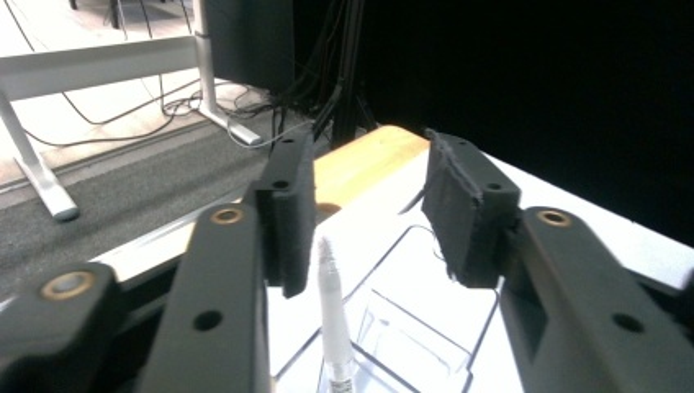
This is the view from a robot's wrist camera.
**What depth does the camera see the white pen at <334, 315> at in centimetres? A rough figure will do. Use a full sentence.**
The z-distance from the camera to the white pen at <334, 315> is 14 cm.

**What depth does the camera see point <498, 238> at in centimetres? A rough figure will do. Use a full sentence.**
The z-distance from the camera to point <498, 238> is 9 cm.

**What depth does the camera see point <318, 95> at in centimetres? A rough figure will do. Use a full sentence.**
The z-distance from the camera to point <318, 95> is 175 cm.

